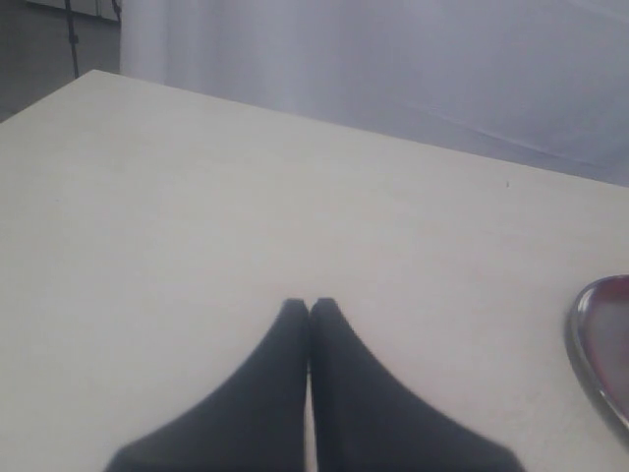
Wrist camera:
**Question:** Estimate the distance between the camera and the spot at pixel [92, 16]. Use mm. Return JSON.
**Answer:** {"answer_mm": 3086}

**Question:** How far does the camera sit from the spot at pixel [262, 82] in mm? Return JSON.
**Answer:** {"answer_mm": 917}

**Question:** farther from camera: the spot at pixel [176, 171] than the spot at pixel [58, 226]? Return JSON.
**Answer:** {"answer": true}

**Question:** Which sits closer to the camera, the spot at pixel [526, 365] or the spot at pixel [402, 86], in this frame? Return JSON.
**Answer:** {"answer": "spot at pixel [526, 365]"}

